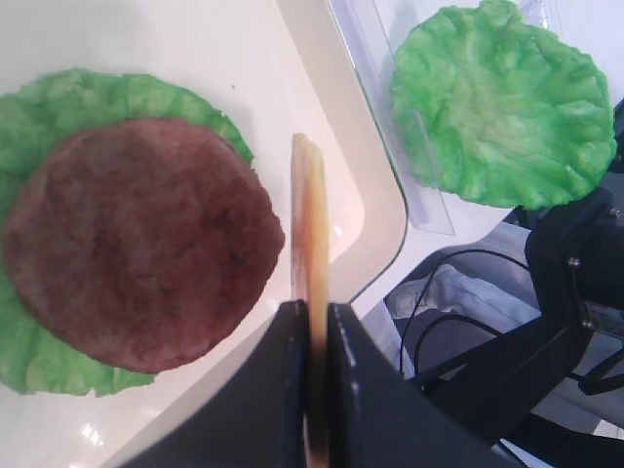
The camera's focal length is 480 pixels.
Straight-line distance, the patty at (136, 244) to the surface at (84, 445): 0.106 m.
From the lens, the surface at (472, 380) is about 0.434 m away.
Comparing the surface at (84, 445) with the patty at (136, 244), the nearer to the camera is the patty at (136, 244).
The 3D distance between the surface at (472, 380) and the surface at (368, 306) comes to 0.213 m.
The surface at (370, 375) lies at roughly 0.083 m from the camera.
